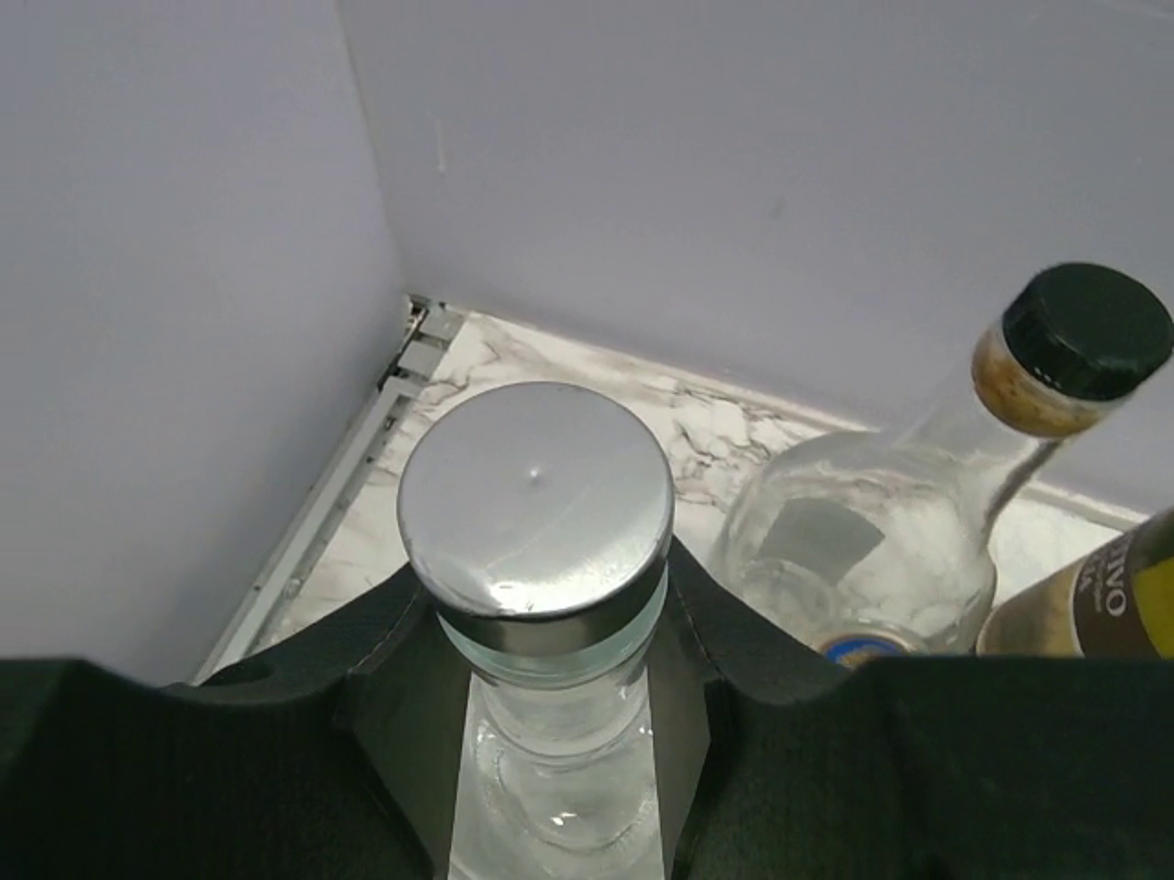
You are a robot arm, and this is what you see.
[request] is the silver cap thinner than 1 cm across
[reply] no
